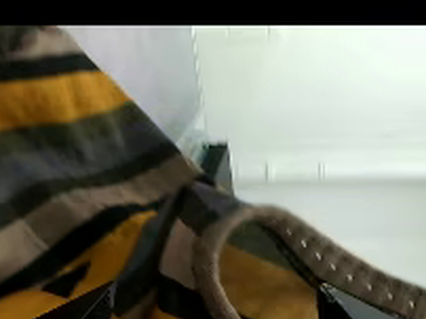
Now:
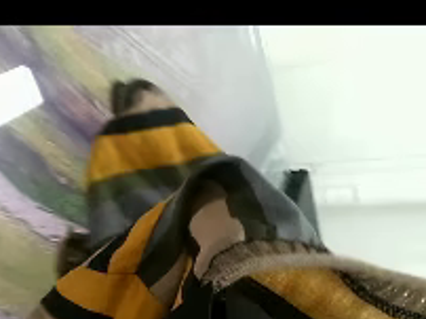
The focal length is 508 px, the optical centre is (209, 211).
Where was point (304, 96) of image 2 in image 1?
[224, 66]
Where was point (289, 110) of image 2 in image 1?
[208, 81]
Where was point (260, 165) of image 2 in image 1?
[177, 138]
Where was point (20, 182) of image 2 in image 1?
out of view
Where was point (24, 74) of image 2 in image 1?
out of view
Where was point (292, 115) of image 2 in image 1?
[210, 86]
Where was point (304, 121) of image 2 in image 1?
[223, 93]
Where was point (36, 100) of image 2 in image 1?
out of view
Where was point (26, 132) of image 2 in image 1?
out of view
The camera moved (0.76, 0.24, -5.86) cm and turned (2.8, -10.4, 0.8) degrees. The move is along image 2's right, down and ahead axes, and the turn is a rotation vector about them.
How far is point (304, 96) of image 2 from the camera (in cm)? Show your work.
Match in image 1: (224, 66)
Lens distortion: small
With the camera's turn undone = (224, 66) rotated by (-2.8, 10.4, -0.8) degrees = (315, 89)
Parallax in x = 315 - 304 = 11 px
Pixels from centre = 315 - 209 = 106 px
Depth = (focal length · move right - pixels from centre · move ahead) / parallax = (508 · 0.76 - 106 · (-5.86)) / 11 = (386.08 - (-621.16)) / 11 = 1007.24 / 11 = 91.6 cm
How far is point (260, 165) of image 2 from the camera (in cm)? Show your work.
Match in image 1: (177, 138)
Lens distortion: small
With the camera's turn undone = (177, 138) rotated by (-2.8, 10.4, -0.8) degrees = (269, 163)
Parallax in x = 269 - 260 = 9 px, too small to triangulate
Depth by eye ≈ 83.0 cm
